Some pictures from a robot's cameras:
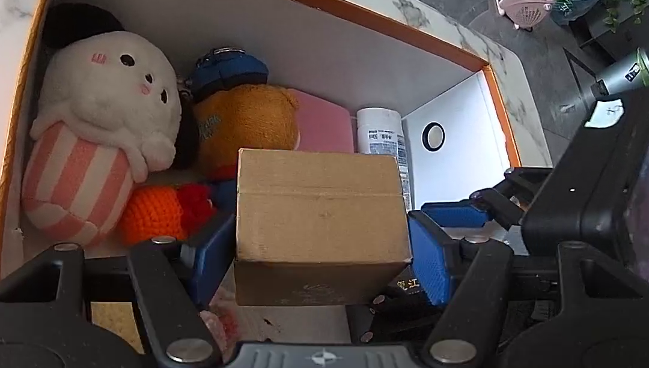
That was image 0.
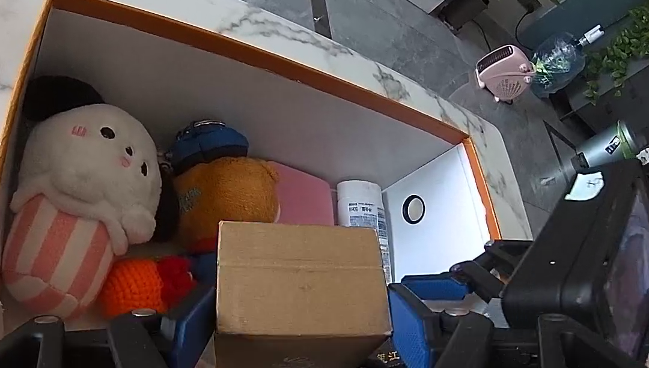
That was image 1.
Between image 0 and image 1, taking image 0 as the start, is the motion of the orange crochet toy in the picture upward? no
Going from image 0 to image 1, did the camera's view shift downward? no
